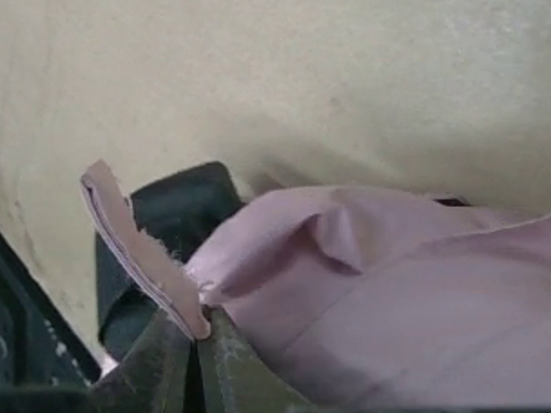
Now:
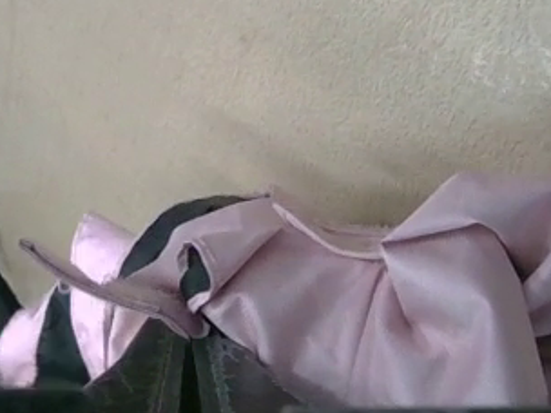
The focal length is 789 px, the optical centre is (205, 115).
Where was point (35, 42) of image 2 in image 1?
[77, 63]
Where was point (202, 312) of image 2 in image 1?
moved
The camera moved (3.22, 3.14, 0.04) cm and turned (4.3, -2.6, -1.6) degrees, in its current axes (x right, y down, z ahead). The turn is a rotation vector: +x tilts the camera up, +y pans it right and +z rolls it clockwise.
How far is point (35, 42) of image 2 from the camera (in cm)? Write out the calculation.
Match in image 1: (77, 63)
Lens distortion: small
Corrected for the turn = (77, 63) rotated by (-4.3, 2.6, 1.6) degrees = (114, 119)
Parallax in x = 114 - 35 = 79 px
Pixels from centre = 114 - 205 = -91 px
Depth = (focal length · move right - pixels from centre · move ahead) / parallax = (789 · 3.22 - (-91) · 0.04) / 79 = (2540.58 - (-3.64)) / 79 = 2544.22 / 79 = 32.2 cm
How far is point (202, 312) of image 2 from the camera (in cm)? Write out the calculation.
Match in image 1: it moved, so can't triangulate
Depth by eye ≈ 12.8 cm
